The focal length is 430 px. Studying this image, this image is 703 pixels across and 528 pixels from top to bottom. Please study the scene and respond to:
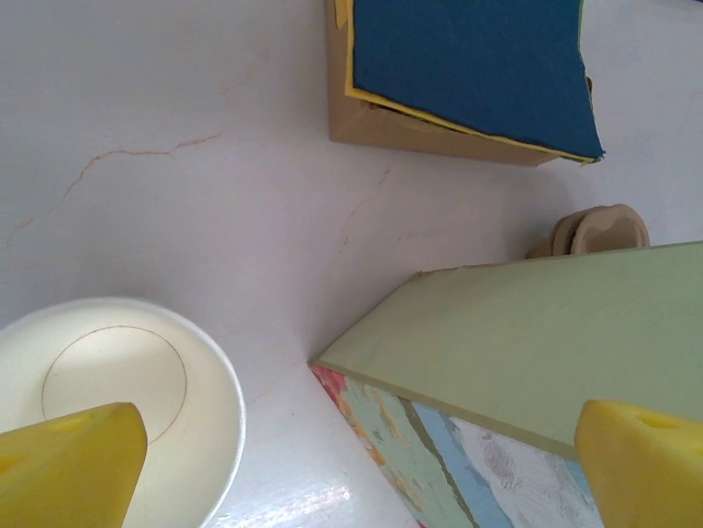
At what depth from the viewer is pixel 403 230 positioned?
0.32 metres

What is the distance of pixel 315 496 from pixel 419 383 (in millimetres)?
156

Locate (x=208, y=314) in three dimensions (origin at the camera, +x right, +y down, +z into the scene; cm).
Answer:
(-8.6, 3.0, 25.9)

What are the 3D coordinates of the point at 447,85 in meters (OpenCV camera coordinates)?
(0.060, -0.112, 0.270)

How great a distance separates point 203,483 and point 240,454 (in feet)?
0.08

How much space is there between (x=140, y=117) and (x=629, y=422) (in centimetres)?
27.1

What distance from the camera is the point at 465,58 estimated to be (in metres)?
0.28

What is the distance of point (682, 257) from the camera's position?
149 millimetres

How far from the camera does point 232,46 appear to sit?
27.8 cm

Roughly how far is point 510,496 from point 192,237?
0.688 feet

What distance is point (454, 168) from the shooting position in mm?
350

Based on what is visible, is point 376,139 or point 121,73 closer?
point 121,73

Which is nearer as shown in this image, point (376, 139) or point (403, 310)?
point (403, 310)

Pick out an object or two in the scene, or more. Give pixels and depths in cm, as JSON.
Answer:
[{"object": "lidless cup", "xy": [132, 374], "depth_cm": 21.0}, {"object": "box", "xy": [439, 131], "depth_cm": 28.4}]

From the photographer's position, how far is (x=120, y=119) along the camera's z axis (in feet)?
0.81

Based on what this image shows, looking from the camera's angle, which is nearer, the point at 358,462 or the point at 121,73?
the point at 121,73

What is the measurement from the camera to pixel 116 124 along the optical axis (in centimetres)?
24.5

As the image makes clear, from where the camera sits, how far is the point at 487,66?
0.29 metres
